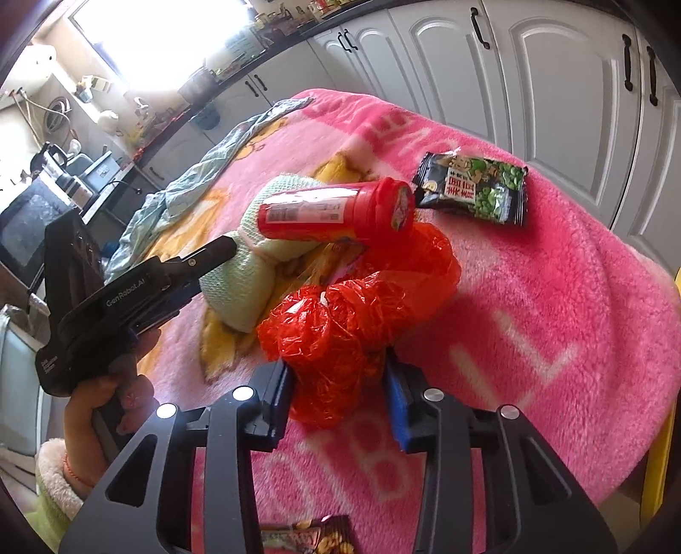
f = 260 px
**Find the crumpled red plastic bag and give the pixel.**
(x=340, y=333)

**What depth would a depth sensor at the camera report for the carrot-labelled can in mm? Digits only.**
not in frame

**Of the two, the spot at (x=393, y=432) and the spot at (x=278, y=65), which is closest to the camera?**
spot at (x=393, y=432)

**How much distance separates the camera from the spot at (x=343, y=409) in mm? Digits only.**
101

